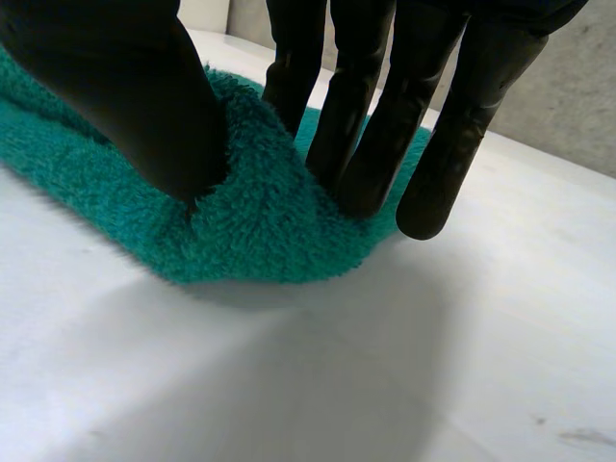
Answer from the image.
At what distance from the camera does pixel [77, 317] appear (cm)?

Around 10.5 centimeters.

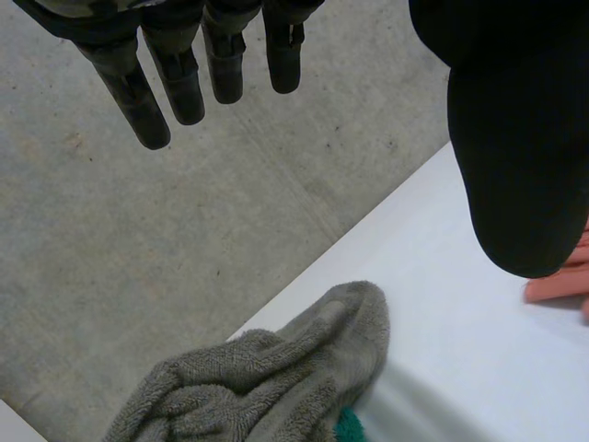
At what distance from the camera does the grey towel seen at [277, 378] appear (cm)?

Around 29.0 centimeters.

